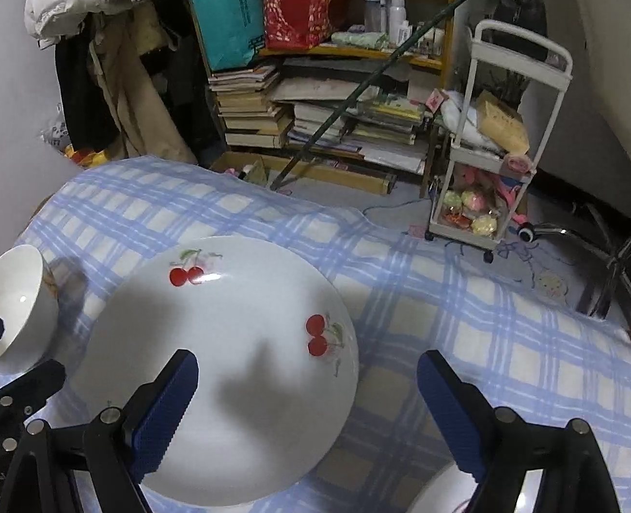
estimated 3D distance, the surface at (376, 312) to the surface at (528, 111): 77.0 centimeters.
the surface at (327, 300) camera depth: 19.6 centimeters.
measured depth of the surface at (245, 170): 87.4 centimeters.
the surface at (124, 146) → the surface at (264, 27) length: 63.2 centimeters.
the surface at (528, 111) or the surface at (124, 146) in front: The surface at (528, 111).
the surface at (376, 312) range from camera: 20.5 centimeters.
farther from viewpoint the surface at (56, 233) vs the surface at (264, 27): The surface at (264, 27).
